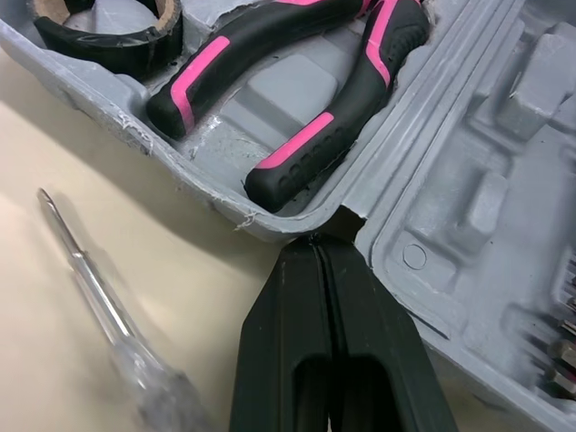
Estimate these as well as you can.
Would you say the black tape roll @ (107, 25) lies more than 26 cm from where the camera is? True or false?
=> False
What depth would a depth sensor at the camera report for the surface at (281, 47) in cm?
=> 11.8 cm
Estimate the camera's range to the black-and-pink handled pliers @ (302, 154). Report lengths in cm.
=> 9.5 cm
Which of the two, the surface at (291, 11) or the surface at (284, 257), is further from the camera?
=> The surface at (291, 11)
